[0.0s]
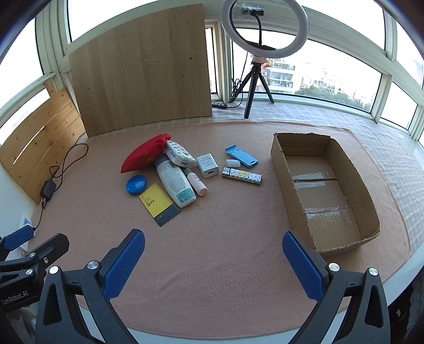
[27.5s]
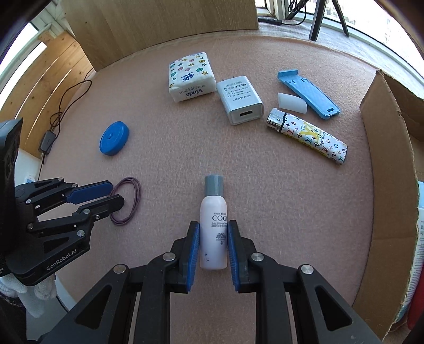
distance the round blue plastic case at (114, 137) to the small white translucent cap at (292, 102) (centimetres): 21.0
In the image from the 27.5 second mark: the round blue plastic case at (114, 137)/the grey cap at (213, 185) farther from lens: round blue plastic case
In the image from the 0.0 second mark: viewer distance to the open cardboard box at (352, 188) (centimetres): 25.4
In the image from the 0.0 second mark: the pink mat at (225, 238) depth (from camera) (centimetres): 25.9
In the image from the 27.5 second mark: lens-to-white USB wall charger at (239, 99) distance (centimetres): 13.3
